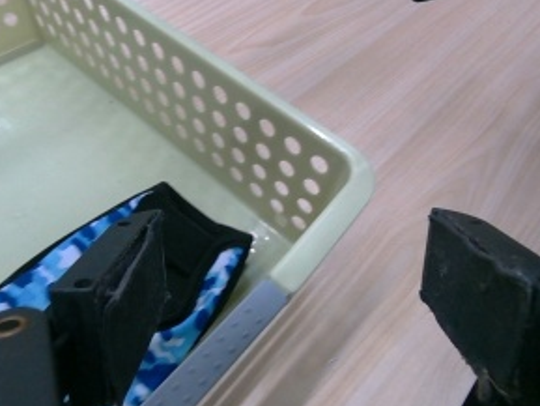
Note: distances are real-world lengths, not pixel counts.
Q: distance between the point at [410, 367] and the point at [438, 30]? 30.5 cm
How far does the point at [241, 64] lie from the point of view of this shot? 31.9 cm
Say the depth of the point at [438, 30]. 37.2 cm
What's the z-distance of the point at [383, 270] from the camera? 23.0 cm
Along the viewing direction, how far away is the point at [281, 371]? 19.4 cm
